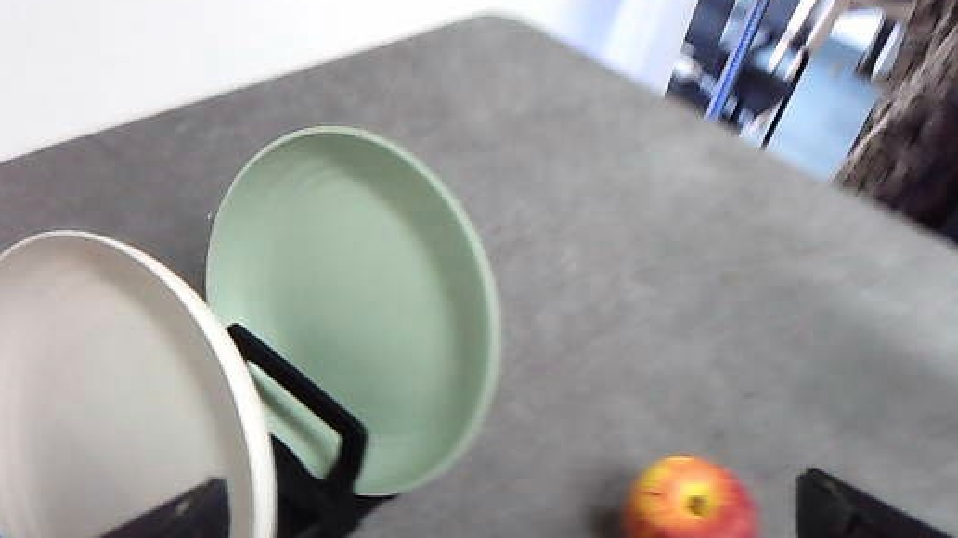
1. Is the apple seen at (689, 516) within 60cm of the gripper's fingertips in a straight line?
Yes
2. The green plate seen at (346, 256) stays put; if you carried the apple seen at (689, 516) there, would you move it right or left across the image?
left
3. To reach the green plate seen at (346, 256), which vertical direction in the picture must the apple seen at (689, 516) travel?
up
